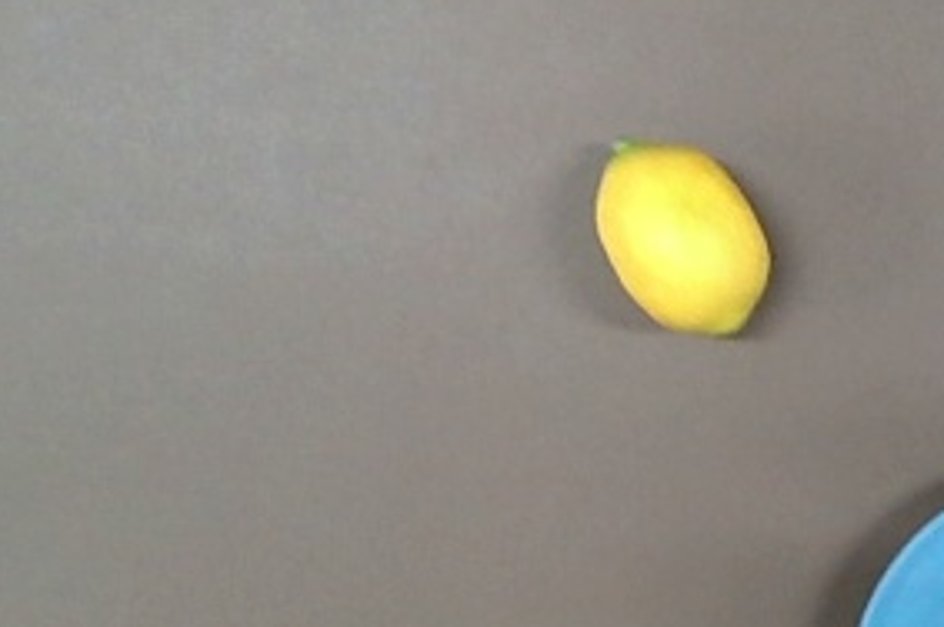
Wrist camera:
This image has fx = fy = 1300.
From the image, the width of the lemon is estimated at 67 mm.
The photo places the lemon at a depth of 519 mm.
